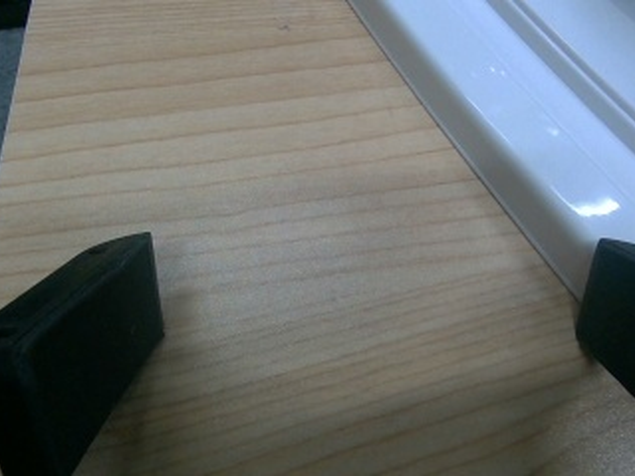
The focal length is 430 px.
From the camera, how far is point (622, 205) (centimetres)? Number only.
10.2
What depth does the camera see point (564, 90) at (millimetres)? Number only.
124
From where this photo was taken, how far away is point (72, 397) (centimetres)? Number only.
6.2
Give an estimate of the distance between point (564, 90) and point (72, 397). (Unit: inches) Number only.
5.5
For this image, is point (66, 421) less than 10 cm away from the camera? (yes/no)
yes
